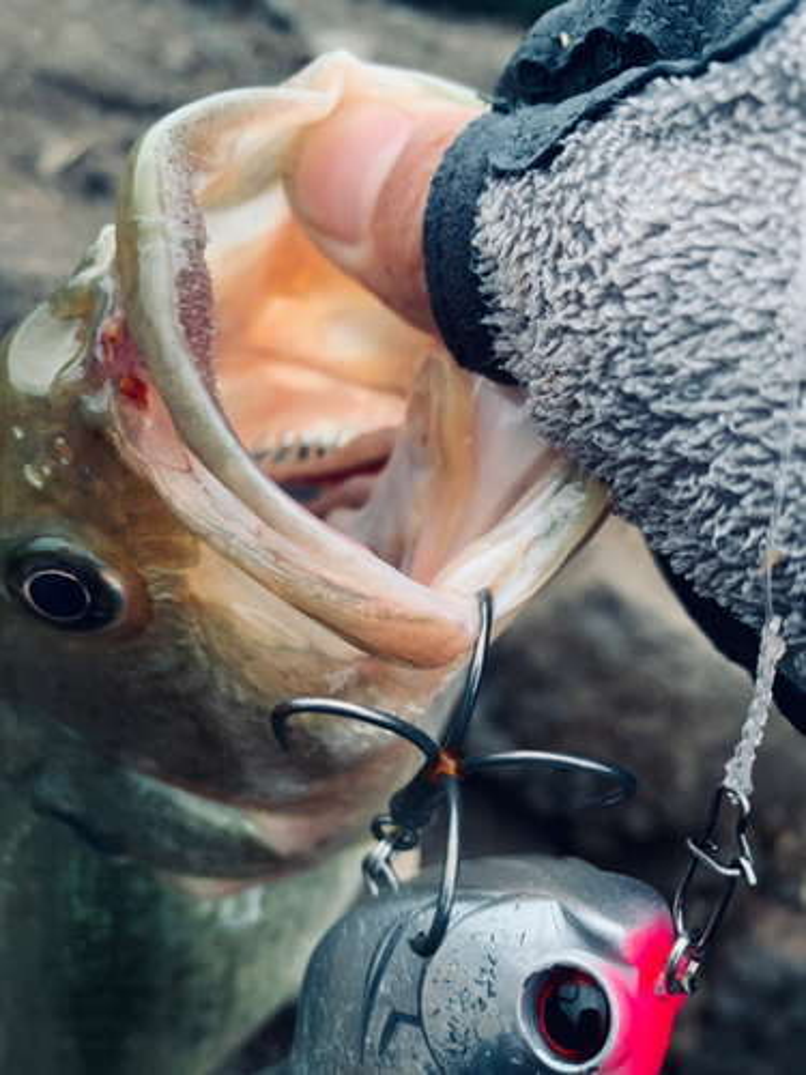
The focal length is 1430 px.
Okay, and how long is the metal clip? 19 mm
